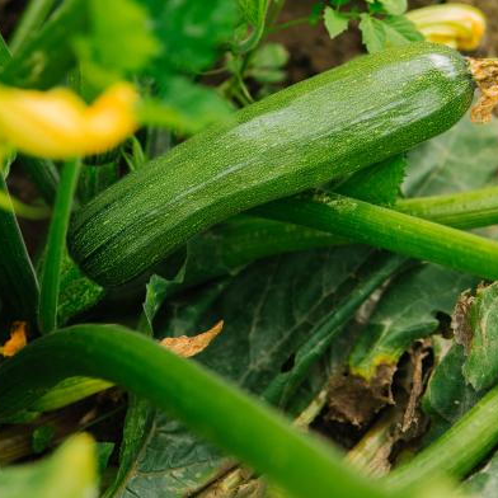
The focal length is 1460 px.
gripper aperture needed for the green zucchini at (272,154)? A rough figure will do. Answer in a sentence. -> It's about 0.05 meters across.
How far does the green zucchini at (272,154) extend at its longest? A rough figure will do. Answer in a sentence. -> It comes to about 0.21 meters.
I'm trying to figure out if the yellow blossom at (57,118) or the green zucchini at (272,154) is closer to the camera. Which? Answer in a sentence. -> The yellow blossom is the nearer one.
